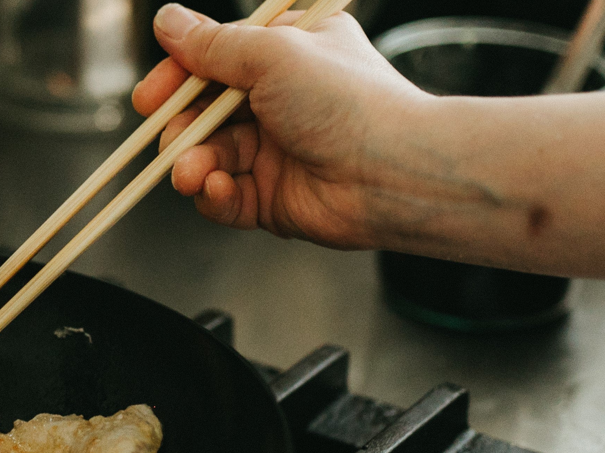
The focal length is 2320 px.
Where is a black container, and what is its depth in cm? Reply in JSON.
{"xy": [488, 76], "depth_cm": 105.2}
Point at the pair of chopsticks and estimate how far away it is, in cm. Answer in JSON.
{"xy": [195, 130], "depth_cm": 81.1}
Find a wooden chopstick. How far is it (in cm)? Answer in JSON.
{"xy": [195, 130], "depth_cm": 81.1}
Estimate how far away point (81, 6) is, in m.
1.215
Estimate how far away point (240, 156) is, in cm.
86.3
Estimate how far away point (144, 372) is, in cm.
81.2
